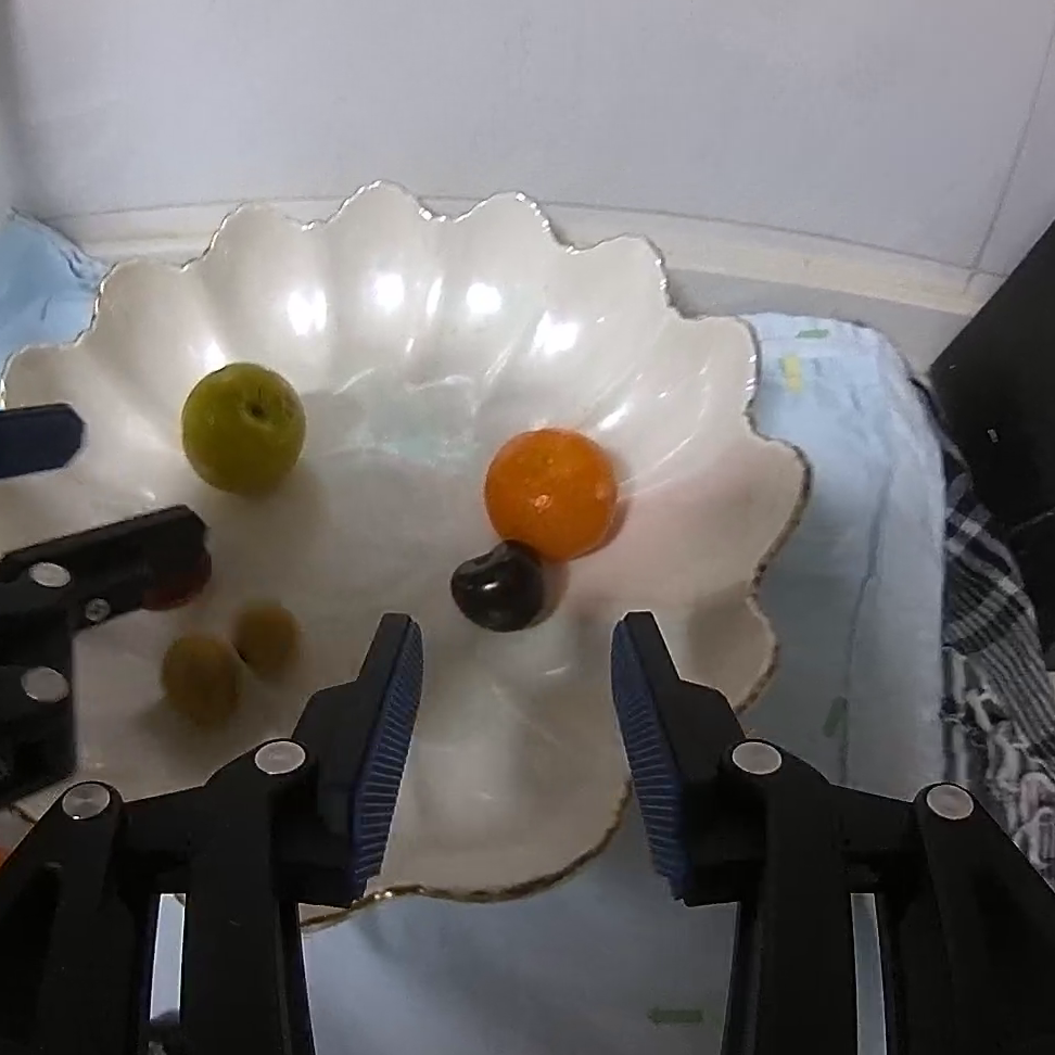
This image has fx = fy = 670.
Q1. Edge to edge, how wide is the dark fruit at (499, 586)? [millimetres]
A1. 30 mm.

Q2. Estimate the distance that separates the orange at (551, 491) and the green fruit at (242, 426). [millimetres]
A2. 109 mm.

